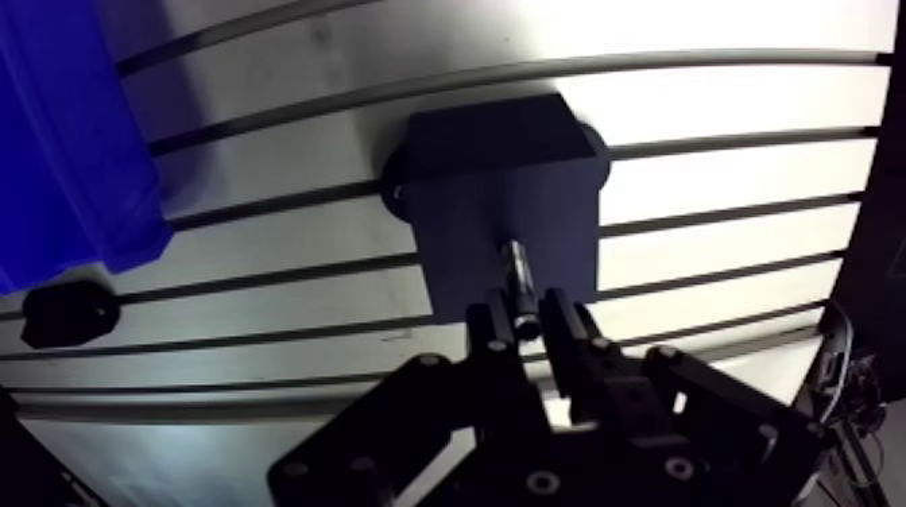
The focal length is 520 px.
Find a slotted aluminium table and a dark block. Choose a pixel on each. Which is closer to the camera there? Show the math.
Slotted aluminium table: pixel (703, 101), depth ≈ 23.6 cm
Dark block: pixel (472, 177), depth ≈ 18.8 cm
Depths: 18.8 < 23.6
Closer: dark block
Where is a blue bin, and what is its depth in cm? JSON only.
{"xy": [59, 136], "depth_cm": 17.8}
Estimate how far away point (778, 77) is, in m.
0.223
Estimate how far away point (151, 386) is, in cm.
38.9
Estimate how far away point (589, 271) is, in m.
0.215
